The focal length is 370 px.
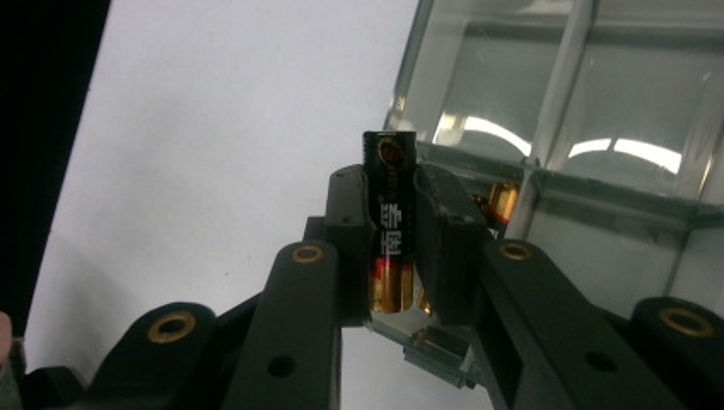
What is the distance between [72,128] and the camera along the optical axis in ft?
1.048

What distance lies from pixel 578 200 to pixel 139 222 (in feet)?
0.885

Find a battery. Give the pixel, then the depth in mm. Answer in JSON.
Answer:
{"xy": [390, 224], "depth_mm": 110}

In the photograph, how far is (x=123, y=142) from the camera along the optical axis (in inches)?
11.12

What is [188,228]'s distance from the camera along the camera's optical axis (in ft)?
0.777

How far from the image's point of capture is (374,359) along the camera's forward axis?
168mm

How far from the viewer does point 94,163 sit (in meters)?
0.298

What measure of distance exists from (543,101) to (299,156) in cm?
11.8

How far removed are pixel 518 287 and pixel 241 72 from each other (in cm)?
21.4

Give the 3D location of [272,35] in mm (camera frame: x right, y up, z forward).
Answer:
(-52, 99, 216)

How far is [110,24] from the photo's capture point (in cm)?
30.6

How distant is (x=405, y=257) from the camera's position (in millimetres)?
111

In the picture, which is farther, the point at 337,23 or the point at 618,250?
the point at 337,23

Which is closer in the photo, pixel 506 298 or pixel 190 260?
pixel 506 298

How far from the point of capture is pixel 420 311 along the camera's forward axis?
0.154m

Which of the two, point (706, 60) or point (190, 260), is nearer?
point (706, 60)

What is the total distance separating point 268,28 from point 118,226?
18.4cm

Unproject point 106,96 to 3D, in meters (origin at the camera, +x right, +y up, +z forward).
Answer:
(-0.207, 0.088, 0.299)
